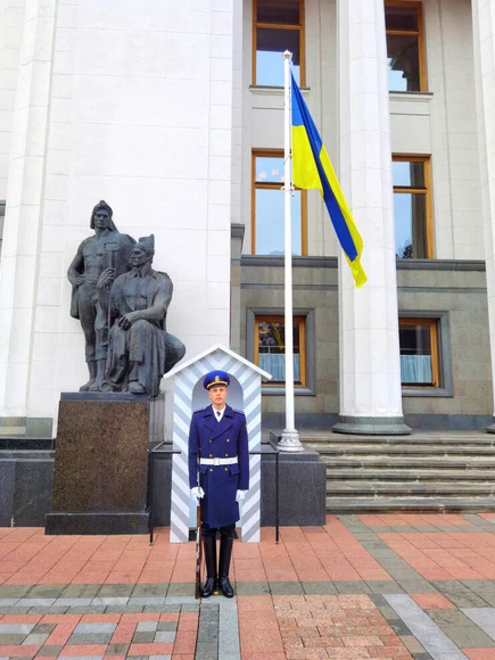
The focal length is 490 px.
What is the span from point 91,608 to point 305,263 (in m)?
11.4

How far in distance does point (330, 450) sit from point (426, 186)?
987cm

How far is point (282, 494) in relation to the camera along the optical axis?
667 cm

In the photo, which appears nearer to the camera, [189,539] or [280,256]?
[189,539]

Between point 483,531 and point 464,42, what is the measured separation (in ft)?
50.6

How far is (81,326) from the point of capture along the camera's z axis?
7830 millimetres

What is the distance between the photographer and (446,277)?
14.4 metres

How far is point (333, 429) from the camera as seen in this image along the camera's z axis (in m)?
11.4

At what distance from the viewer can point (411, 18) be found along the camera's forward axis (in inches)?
642

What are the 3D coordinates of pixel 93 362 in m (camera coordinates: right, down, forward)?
(-2.32, 0.49, 7.34)

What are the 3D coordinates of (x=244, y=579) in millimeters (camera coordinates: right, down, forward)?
(-33, 2440, 4758)

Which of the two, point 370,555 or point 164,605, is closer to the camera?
point 164,605

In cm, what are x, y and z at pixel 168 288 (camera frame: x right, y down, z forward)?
(-116, -61, 716)

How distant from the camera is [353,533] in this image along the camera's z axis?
650 centimetres

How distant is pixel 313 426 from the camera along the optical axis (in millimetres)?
13546

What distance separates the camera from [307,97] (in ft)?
49.5

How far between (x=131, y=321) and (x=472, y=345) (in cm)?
1118

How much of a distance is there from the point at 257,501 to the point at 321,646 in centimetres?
261

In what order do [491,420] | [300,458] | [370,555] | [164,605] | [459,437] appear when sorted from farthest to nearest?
[491,420] → [459,437] → [300,458] → [370,555] → [164,605]

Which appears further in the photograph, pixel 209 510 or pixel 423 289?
pixel 423 289

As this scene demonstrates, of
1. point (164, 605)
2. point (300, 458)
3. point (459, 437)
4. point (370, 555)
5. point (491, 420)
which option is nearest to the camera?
point (164, 605)

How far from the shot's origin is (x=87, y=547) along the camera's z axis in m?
5.64

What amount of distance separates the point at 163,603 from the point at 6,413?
528 cm
